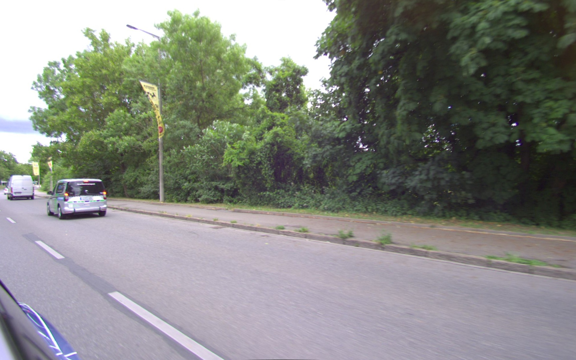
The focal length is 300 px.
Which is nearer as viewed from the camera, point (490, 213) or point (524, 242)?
point (524, 242)

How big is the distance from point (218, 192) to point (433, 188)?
11.4 meters

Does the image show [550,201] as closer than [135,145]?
Yes

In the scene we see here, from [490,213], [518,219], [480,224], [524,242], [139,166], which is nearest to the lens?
[524,242]

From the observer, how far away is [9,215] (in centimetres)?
1445

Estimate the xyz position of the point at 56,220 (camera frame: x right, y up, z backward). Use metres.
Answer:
(-9.29, -1.64, -12.26)

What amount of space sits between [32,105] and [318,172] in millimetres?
29566

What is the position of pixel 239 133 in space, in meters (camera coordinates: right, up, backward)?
(-2.48, 2.47, -16.78)

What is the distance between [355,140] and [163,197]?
13.5 meters

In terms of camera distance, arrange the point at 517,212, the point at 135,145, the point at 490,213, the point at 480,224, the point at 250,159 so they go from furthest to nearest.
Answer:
the point at 135,145 → the point at 250,159 → the point at 517,212 → the point at 490,213 → the point at 480,224

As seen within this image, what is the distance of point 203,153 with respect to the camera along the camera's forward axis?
1658 cm

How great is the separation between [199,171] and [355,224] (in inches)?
442

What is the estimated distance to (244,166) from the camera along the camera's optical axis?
14415mm

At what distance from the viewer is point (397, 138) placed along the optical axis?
9.61 meters

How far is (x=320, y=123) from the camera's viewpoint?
11.8m

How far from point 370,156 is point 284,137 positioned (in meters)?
3.94

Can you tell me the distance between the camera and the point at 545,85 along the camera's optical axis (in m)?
6.71

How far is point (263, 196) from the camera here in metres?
15.7

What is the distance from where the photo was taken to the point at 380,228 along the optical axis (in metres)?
8.10

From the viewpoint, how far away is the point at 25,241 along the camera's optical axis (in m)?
7.75

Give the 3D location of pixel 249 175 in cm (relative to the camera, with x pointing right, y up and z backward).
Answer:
(-168, 15, -1487)

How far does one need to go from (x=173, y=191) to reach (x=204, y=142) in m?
6.42
